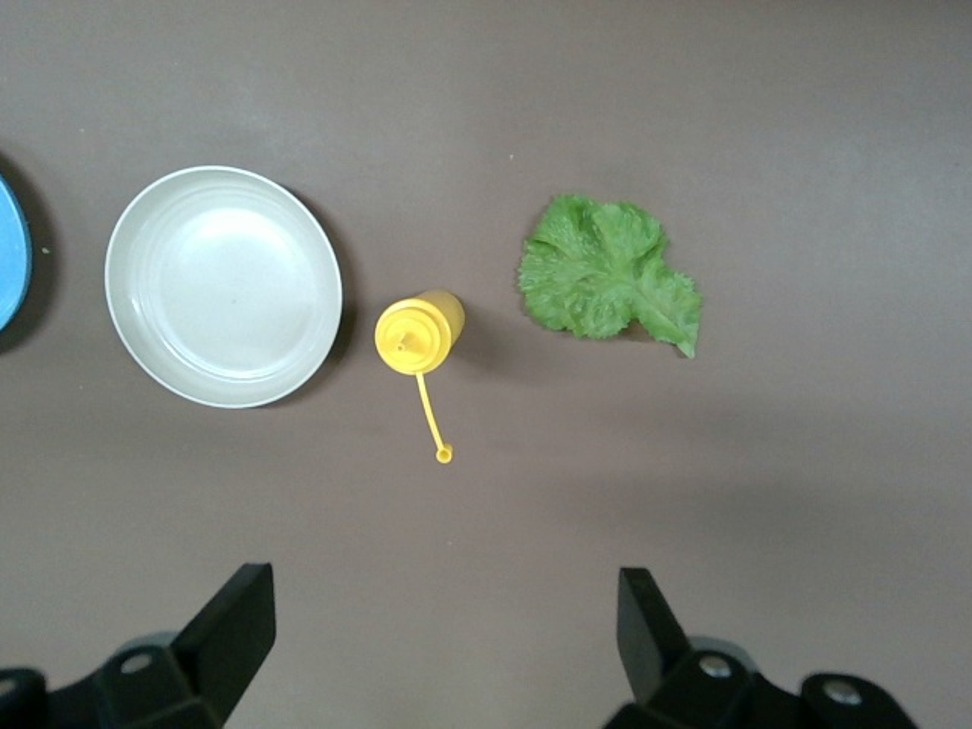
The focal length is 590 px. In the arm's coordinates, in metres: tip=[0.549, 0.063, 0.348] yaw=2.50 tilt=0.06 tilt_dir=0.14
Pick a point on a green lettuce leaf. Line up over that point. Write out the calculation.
Green lettuce leaf: at (596, 274)
Going straight down, the gripper lands at: (491, 370)
Gap right in the image ~ 0.088 m
Gap up in the image ~ 0.082 m
Image right, in the arm's axes = (cos(yaw), sin(yaw)) = (cos(2.50), sin(2.50)) = (-0.801, 0.598)
Image up, in the arm's axes = (-sin(yaw), cos(yaw)) = (-0.598, -0.801)
Move = gap right * image right + gap up * image up = 0.088 * (-0.801, 0.598) + 0.082 * (-0.598, -0.801) = (-0.120, -0.013) m
Goal = tip + move = (0.549, 0.063) + (-0.120, -0.013) = (0.429, 0.050) m
Distance to move = sqrt((-0.120)**2 + (-0.013)**2) = 0.121 m
Lined up before moving (within 0.02 m)? 0.121 >= 0.02, so no
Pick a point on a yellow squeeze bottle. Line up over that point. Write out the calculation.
Yellow squeeze bottle: at (416, 333)
Going straight down, the gripper lands at: (491, 370)
Gap right in the image ~ -0.039 m
Gap up in the image ~ 0.049 m
Image right, in the arm's axes = (cos(yaw), sin(yaw)) = (cos(2.50), sin(2.50)) = (-0.801, 0.598)
Image up, in the arm's axes = (-sin(yaw), cos(yaw)) = (-0.598, -0.801)
Move = gap right * image right + gap up * image up = -0.039 * (-0.801, 0.598) + 0.049 * (-0.598, -0.801) = (0.002, -0.063) m
Goal = tip + move = (0.549, 0.063) + (0.002, -0.063) = (0.551, 0.000) m
Distance to move = sqrt(0.002**2 + (-0.063)**2) = 0.063 m
Lined up before moving (within 0.02 m)? 0.063 >= 0.02, so no
